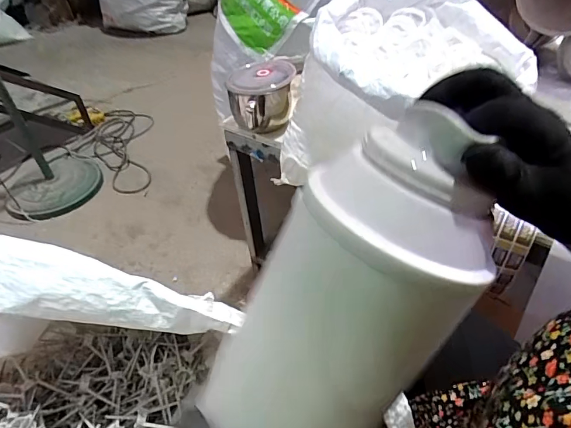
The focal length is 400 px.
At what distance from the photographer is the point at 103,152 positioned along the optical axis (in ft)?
6.896

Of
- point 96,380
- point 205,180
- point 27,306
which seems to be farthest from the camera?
point 205,180

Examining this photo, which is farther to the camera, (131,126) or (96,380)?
(131,126)

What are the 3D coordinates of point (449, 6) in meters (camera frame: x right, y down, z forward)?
(0.309, -0.391, 0.759)

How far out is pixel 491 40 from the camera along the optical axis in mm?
710

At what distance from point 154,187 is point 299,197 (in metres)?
1.644

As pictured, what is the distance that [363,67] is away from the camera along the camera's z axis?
0.773 m

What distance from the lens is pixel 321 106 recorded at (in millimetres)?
725

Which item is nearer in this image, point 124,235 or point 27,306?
point 27,306

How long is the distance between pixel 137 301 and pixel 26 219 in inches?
50.50

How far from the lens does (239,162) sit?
1.031 meters

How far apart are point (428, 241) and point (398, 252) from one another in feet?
0.064

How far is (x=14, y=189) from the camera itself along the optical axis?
174.2cm

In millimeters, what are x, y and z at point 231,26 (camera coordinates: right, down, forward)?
(-162, -569, 1223)

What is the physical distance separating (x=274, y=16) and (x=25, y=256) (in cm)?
82.9

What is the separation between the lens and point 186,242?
58.98 inches

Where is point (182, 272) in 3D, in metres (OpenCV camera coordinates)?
(-0.358, 0.205, 1.404)

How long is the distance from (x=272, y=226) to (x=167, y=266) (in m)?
0.397

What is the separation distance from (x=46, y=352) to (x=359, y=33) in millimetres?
1115

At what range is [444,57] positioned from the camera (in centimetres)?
75.6

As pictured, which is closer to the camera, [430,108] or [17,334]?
[430,108]

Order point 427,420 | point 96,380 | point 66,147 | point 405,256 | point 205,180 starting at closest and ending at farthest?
point 405,256
point 427,420
point 96,380
point 205,180
point 66,147

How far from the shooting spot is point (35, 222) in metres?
1.682
